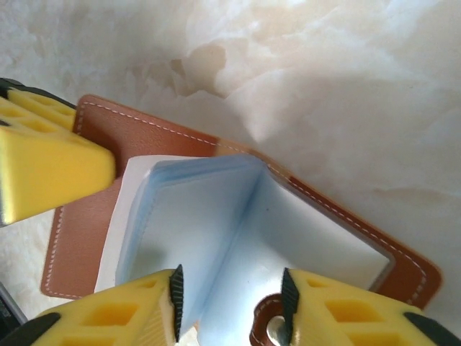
[request] How far must the arm move sideways so the gripper is aligned with the blue sleeves at (209,216)?
[reply] 0.8 cm to the left.
[request] what depth is the blue sleeves at (209,216) at
[reply] ~10.2 cm.
